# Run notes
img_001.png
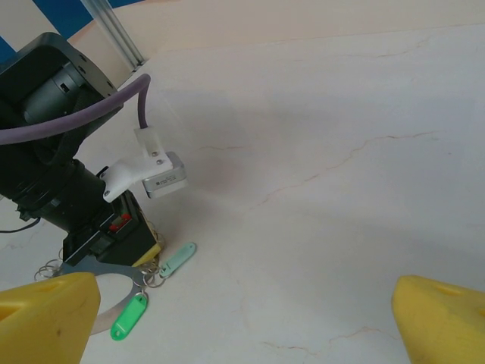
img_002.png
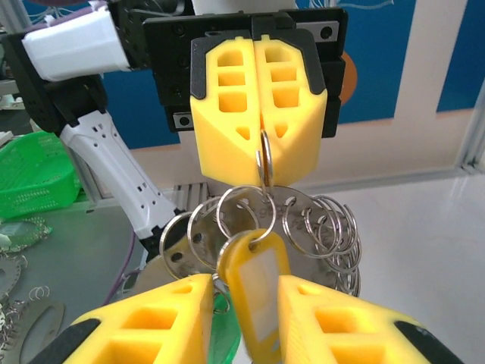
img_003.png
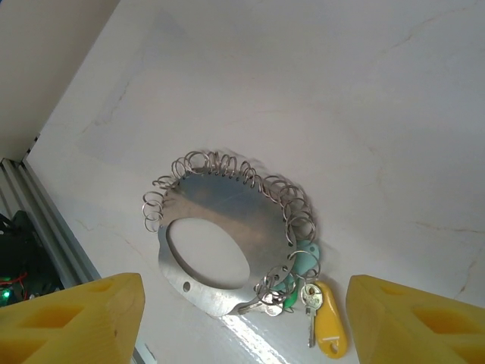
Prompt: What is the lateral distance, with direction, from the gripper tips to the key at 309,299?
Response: right by 0.046m

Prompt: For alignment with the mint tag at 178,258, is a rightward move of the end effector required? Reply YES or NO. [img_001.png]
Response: NO

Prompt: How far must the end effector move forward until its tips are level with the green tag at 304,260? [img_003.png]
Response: 0.101m

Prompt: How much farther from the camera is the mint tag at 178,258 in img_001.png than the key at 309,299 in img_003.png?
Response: 0.127m

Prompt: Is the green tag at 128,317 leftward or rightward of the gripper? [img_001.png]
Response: left

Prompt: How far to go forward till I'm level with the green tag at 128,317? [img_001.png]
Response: 0.142m

